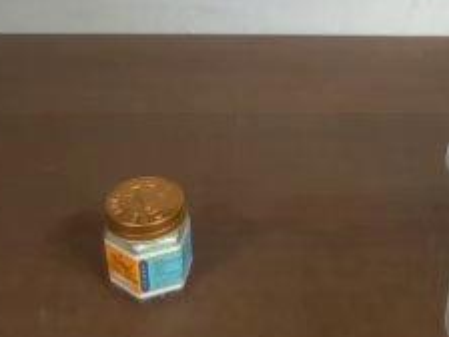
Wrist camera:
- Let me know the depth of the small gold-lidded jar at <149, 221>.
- The camera is 31.8 cm from the small gold-lidded jar at <149, 221>.
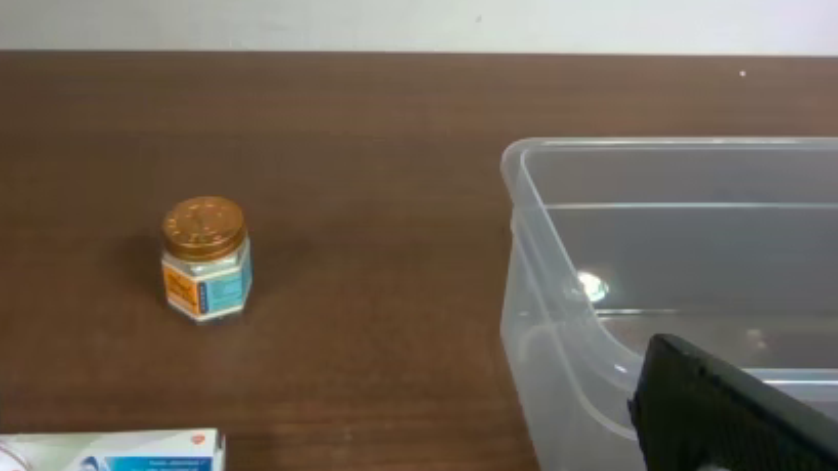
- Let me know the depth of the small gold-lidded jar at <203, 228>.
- The camera is 32.5 cm from the small gold-lidded jar at <203, 228>.
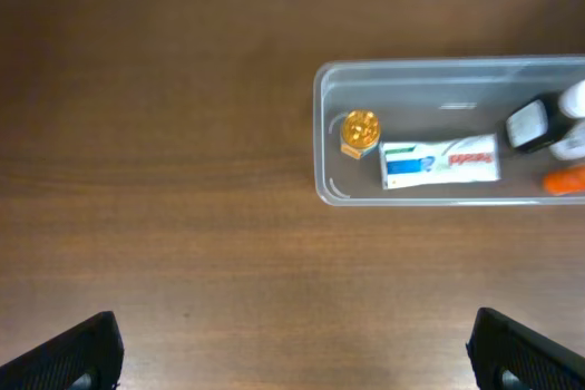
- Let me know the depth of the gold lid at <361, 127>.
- The camera is 38.0 cm from the gold lid at <361, 127>.
